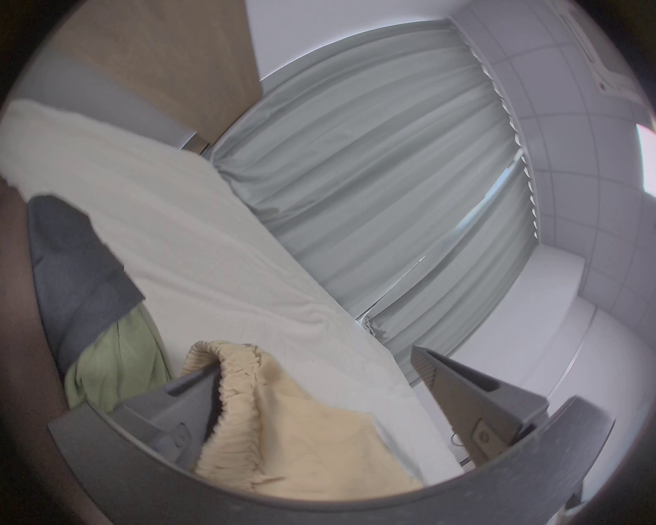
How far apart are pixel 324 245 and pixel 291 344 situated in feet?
2.527

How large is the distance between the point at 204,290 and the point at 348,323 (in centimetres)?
83.8

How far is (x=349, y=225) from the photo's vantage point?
3.422ft

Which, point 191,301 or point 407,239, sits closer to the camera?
point 191,301

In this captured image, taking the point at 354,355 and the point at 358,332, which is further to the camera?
the point at 358,332

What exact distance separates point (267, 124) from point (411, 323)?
5.723 ft

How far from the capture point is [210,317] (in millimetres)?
211

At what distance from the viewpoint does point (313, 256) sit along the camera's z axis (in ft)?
3.518

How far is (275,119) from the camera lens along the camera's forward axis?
2.484ft

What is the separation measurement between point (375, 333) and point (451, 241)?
0.945m

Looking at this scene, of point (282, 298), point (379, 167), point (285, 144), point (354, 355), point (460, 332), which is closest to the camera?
point (282, 298)

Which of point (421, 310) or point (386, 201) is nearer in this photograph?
point (386, 201)

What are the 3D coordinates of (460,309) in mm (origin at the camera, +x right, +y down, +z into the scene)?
(1289, 452, 1447)

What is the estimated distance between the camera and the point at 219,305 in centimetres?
24.4

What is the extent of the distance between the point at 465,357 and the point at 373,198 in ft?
6.523

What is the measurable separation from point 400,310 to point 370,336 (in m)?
0.309

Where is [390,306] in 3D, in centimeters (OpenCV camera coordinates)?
(48.8, 33.6, 132.2)

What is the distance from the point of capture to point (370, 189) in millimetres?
982

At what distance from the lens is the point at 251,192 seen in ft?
2.841

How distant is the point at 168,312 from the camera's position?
0.156 meters

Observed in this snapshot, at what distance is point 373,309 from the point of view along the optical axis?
128.7 cm

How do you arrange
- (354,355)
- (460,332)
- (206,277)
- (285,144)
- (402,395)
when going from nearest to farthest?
(206,277)
(354,355)
(402,395)
(285,144)
(460,332)

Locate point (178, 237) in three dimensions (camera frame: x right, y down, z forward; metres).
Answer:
(-0.258, -0.044, 0.249)
